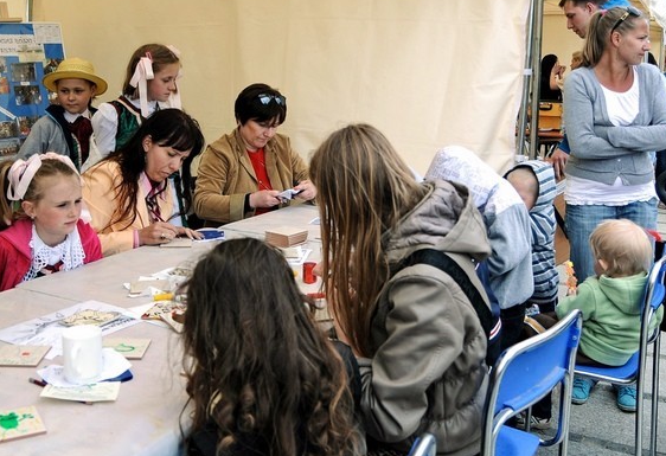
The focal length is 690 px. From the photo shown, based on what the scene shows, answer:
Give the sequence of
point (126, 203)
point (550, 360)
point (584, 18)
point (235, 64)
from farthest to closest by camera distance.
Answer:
point (235, 64) > point (584, 18) > point (126, 203) > point (550, 360)

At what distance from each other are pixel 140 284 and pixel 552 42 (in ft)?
38.9

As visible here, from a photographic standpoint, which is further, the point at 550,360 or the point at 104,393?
the point at 550,360

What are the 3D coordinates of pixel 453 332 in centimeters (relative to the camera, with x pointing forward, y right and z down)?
(141, 24, 21)

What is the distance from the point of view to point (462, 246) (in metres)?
1.53

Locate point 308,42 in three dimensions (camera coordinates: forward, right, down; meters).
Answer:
(4.24, -0.15, -1.13)

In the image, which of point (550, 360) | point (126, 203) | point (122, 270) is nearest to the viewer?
point (550, 360)

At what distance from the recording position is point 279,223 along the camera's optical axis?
3.25 meters

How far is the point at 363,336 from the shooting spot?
5.33ft

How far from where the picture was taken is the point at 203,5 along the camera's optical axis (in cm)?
465

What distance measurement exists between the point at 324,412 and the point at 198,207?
2436 millimetres

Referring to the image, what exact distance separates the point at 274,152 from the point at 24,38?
2365 millimetres

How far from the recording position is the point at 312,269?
2.34 m

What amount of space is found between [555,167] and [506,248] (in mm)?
1395

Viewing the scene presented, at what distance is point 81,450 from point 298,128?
132 inches

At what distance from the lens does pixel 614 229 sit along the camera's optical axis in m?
2.53

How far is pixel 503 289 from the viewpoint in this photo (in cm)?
223

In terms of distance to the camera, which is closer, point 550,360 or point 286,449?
point 286,449

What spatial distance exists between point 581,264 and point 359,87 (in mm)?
1705

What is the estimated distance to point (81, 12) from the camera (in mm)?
5220

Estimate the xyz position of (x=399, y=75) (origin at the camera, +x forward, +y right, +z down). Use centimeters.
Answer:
(396, 38, -86)

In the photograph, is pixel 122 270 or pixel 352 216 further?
pixel 122 270

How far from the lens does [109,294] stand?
208 centimetres
